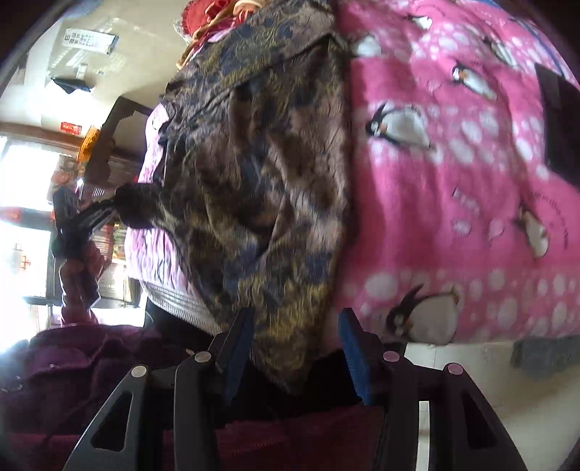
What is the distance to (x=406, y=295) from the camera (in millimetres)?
121

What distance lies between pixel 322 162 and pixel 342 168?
0.023 metres

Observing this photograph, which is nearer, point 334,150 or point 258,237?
point 334,150

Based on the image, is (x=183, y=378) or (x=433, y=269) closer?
(x=183, y=378)

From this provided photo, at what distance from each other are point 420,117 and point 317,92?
0.343ft

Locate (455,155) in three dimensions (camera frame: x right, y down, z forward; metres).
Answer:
(0.115, -0.071, 0.115)

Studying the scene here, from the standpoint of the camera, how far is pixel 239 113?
24.1cm

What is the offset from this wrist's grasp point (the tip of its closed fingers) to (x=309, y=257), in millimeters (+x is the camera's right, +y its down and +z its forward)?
(11, -36, 22)

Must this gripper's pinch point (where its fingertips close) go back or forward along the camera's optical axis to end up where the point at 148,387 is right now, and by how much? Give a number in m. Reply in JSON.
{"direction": "back", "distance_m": 0.073}

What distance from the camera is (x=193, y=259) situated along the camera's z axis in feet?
0.792

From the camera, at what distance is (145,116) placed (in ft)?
4.457

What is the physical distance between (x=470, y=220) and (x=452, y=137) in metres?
0.065

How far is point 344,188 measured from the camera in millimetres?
146

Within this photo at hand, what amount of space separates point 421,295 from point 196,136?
0.378 meters

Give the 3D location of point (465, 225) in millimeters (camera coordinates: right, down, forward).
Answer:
(111, -20, 110)

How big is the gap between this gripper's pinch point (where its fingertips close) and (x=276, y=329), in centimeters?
3.9

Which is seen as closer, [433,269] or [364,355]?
[364,355]

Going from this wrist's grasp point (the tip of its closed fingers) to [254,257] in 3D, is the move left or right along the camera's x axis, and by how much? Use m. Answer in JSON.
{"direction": "left", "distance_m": 0.032}

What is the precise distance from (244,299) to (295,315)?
5.3cm

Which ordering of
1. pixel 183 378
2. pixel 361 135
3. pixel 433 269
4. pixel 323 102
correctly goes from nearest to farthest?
1. pixel 183 378
2. pixel 433 269
3. pixel 361 135
4. pixel 323 102

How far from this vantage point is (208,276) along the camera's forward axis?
0.219m

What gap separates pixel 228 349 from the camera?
0.082 m

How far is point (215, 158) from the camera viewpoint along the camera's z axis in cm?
26.5

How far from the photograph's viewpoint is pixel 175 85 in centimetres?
33.5

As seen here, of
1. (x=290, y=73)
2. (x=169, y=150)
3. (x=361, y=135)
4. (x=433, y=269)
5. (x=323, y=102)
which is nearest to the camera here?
(x=433, y=269)

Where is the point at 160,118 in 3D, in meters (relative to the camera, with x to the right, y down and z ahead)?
(-0.358, -0.377, 0.446)

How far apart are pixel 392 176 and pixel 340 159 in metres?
0.041
